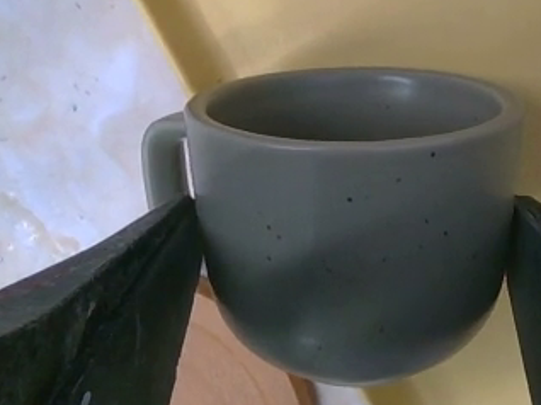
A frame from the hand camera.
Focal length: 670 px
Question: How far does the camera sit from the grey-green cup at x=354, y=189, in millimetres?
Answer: 105 mm

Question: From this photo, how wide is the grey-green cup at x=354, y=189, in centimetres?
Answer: 5.6 cm

